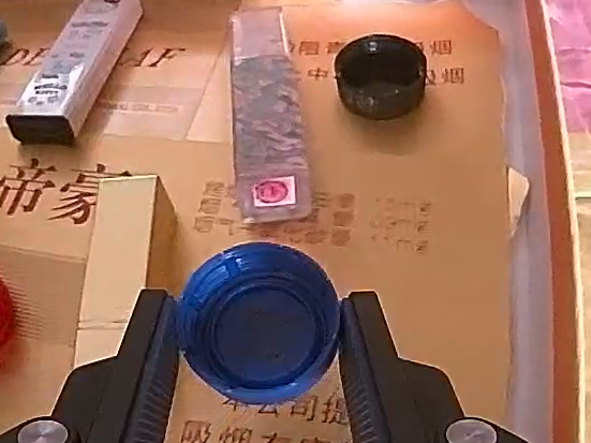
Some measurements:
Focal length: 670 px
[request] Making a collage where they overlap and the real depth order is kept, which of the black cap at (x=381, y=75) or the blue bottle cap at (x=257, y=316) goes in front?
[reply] the blue bottle cap
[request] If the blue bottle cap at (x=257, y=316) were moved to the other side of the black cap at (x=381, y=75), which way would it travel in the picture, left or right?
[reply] right
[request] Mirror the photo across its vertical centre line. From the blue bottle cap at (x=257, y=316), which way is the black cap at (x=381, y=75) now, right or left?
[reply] left
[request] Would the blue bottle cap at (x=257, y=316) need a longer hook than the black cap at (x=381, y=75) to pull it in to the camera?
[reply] no
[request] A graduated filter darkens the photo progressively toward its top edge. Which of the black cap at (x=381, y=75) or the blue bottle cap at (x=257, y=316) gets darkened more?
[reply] the black cap
